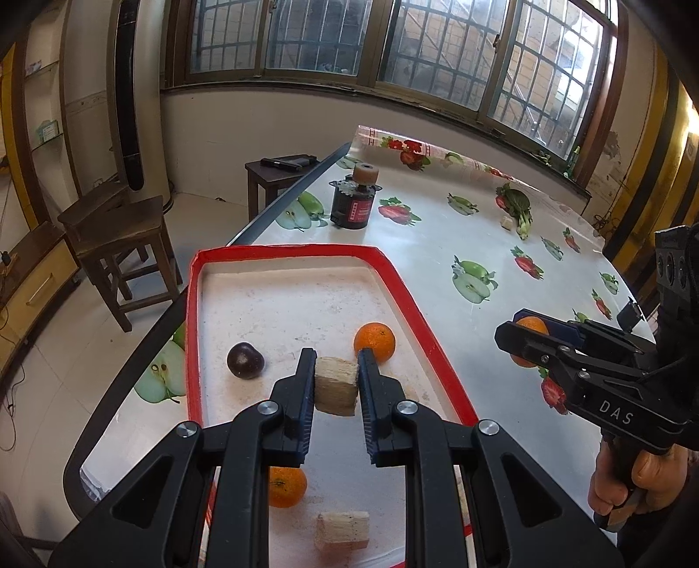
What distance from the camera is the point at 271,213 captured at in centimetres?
36.6

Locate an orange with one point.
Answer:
(375,342)

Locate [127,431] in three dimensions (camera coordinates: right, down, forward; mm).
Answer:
(-157, 110, 135)

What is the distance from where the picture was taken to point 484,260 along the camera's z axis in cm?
39.2

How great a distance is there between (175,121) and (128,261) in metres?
1.020

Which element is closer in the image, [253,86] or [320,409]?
[320,409]

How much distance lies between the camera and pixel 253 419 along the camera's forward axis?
0.233 feet

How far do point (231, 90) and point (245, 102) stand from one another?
132 mm

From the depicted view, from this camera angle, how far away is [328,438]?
17.7 cm

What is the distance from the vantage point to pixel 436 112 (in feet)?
3.468

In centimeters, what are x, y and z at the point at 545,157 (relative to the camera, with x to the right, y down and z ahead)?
(112.4, -69.4, 99.3)

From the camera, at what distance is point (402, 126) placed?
1165 millimetres

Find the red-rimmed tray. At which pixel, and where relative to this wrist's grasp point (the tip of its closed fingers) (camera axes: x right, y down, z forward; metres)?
(423,338), offset (0.085, 0.015, 0.115)

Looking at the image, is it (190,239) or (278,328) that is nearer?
(278,328)

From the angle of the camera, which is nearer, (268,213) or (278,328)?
(278,328)

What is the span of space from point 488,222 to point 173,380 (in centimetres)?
59.8

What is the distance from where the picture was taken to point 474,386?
0.769 ft

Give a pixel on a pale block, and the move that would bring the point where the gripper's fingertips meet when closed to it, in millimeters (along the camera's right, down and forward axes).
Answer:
(335, 387), offset (0, 6, -26)

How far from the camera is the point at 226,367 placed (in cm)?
19.7

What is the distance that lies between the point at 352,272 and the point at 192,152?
1.845m

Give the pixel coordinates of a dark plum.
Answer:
[246, 359]
